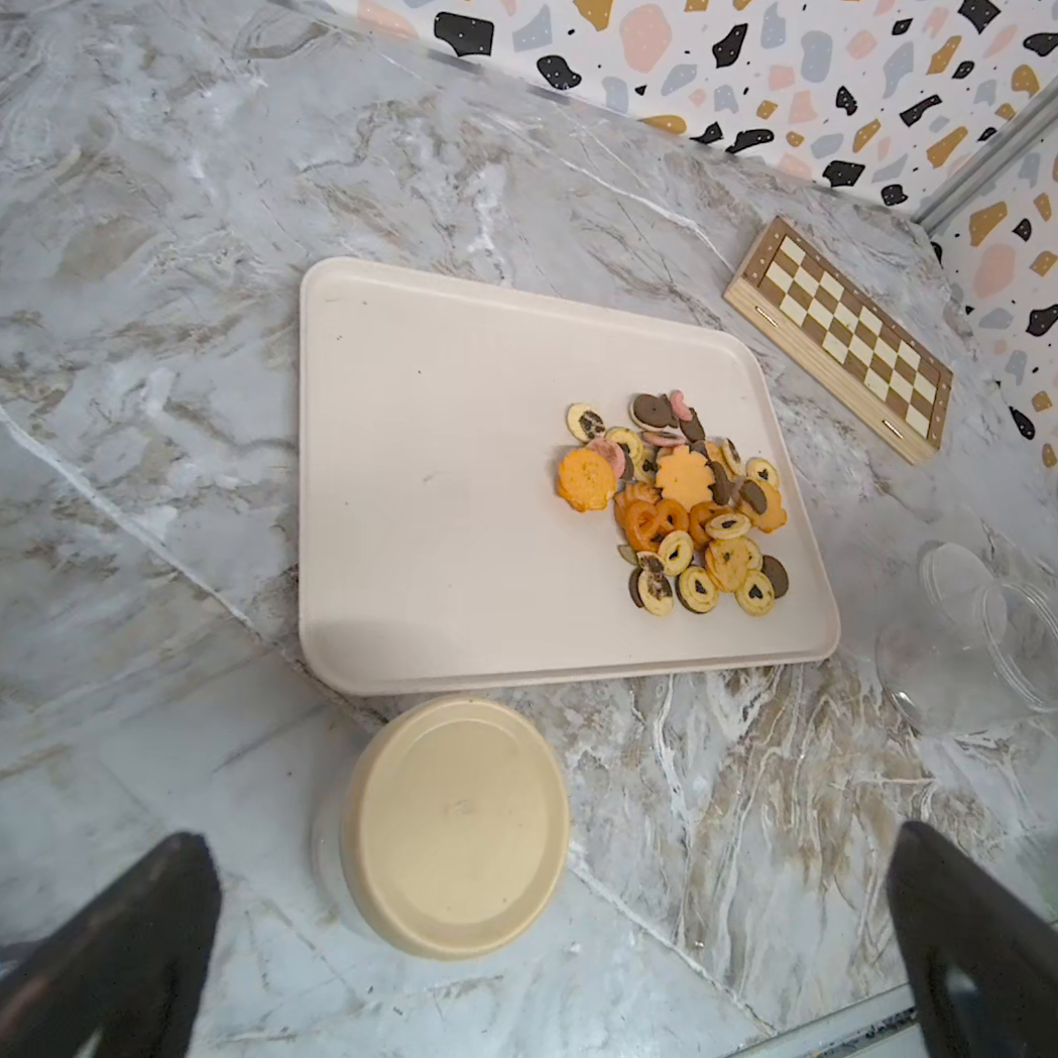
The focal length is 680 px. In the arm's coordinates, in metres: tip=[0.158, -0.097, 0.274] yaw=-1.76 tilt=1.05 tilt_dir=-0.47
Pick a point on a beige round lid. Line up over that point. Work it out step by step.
Beige round lid: at (456, 799)
Spot straight below the gripper: (338, 878)
Error right in the picture ≈ 0.034 m
Error up in the picture ≈ 0.023 m
Picture right, in the arm's axes = (cos(yaw), sin(yaw)) = (cos(-1.76), sin(-1.76)) = (-0.188, -0.982)
Picture up, in the arm's axes = (-sin(yaw), cos(yaw)) = (0.982, -0.188)
Move = error right * picture right + error up * picture up = 0.034 * (-0.188, -0.982) + 0.023 * (0.982, -0.188) = (0.016, -0.038) m
Target = tip + move = (0.158, -0.097) + (0.016, -0.038) = (0.174, -0.135) m
Length of the move = sqrt(0.016^2 + (-0.038)^2) = 0.041 m
Lined up to begin with (within 0.02 m)? 0.041 >= 0.02, so no
